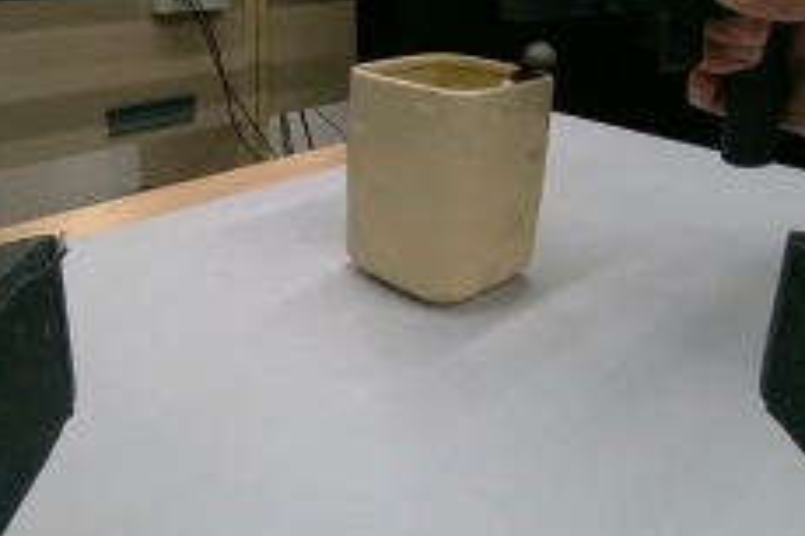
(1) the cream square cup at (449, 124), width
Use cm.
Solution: I'd say 10 cm.
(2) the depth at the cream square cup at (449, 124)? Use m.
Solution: Approximately 0.34 m.
